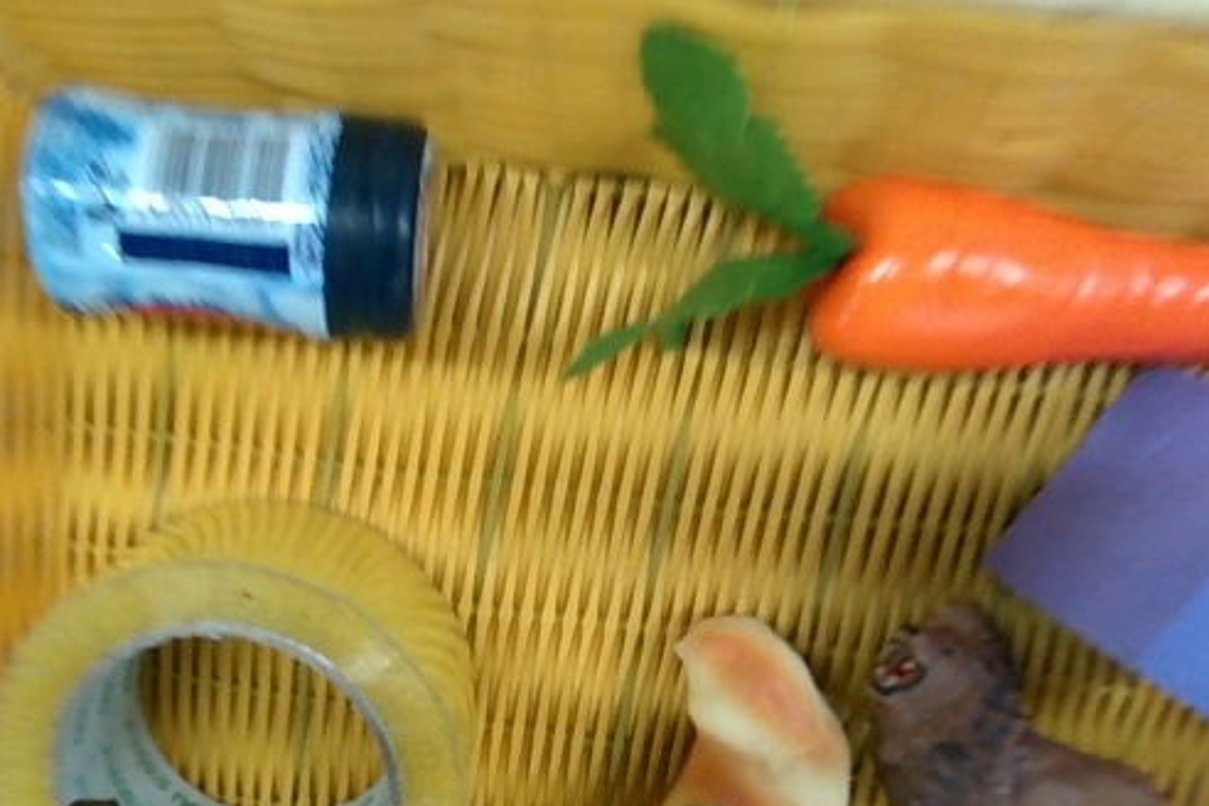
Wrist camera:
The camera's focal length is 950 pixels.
[request] how long is the thing, the small dark labelled jar at pixel (222, 217)
Don't use digits.
[reply] three inches
[request] Out of the tape at pixel (242, 738) and the purple block at pixel (1156, 541), which is closer in?
[reply] the purple block
[request] Which is further off, the toy croissant at pixel (780, 770) or the plastic carrot at pixel (1035, 276)?
[reply] the toy croissant
[request] Is the small dark labelled jar at pixel (222, 217) more than 4 inches in width?
[reply] no
